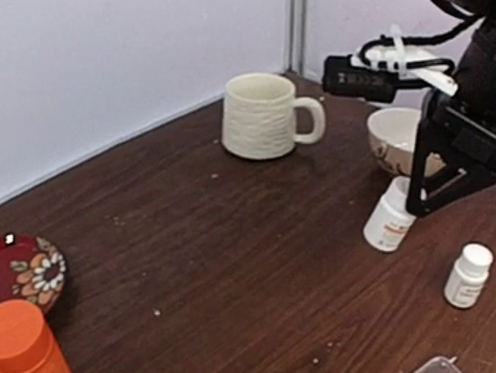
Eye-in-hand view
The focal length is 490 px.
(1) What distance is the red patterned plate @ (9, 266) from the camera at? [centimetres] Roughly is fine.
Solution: 49 centimetres
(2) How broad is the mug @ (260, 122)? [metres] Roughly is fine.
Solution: 0.13 metres
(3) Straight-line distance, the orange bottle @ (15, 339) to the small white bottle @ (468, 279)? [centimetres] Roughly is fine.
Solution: 38 centimetres
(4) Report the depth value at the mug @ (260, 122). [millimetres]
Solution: 601 millimetres
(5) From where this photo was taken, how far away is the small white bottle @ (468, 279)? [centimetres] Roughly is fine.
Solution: 43 centimetres
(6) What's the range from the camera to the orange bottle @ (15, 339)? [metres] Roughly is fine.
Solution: 0.30 metres
